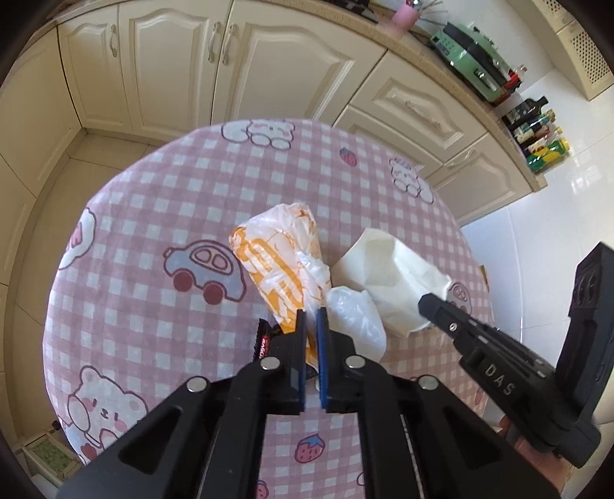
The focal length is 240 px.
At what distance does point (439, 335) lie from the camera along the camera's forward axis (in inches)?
9.29

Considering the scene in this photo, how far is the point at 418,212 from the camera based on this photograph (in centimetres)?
27.2

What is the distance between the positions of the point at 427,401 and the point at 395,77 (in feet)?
2.206

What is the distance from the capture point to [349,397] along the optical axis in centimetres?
6.7

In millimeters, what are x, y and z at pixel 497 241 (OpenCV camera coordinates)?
(835, -69, 798)

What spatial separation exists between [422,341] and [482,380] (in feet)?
0.522

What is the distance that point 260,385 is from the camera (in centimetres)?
6.6

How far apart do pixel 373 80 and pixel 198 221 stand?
1.948 ft

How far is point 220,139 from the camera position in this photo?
0.656 feet

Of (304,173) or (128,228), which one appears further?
(304,173)

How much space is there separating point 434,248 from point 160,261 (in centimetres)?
29.4

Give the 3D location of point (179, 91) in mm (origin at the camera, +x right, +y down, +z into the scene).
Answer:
(-435, -554, 559)

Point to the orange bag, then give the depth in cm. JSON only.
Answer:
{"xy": [276, 253], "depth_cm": 14.6}

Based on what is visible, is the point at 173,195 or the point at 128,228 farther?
the point at 173,195

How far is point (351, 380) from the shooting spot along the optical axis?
0.244 feet

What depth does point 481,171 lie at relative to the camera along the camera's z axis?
652 mm

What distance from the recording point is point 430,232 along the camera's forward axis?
10.71 inches

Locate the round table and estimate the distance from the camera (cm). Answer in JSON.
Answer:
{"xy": [153, 200], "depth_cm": 16.2}

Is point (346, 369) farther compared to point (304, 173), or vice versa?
point (304, 173)
